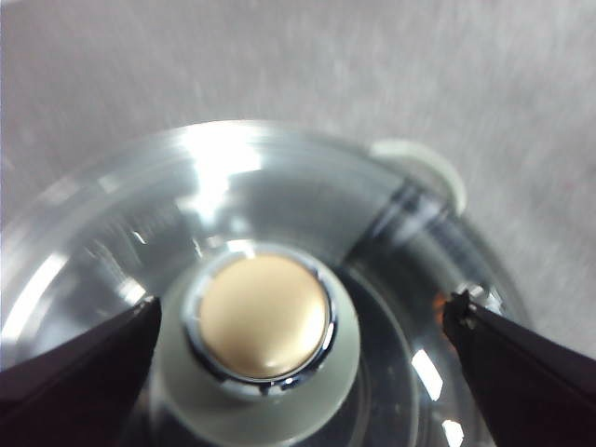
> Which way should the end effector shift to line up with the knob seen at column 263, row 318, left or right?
Left
